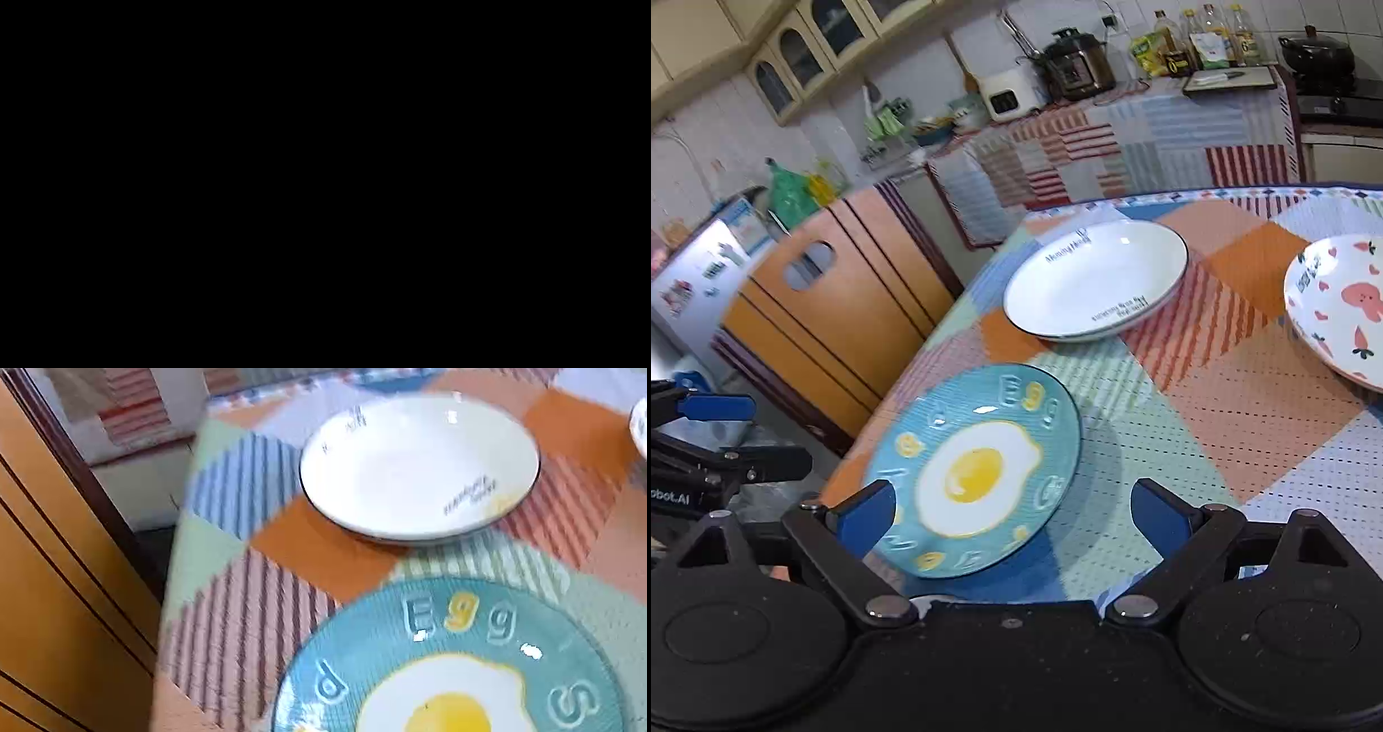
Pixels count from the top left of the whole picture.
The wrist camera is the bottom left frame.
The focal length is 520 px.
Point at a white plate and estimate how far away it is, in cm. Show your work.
Pixel: (419, 466)
Opposite edges: (300, 472), (540, 465)
Size in pixels = √((540 - 300)² + (472 - 465)²) = 240 px
Physical size ≈ 19.9 cm
Distance = focal length × physical size / size in pixels = 520 × 19.9 / 240 = 43.1 cm
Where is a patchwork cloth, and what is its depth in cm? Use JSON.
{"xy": [611, 556], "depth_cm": 37.2}
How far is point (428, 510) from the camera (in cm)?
41.3
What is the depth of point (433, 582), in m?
0.336
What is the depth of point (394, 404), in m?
0.474
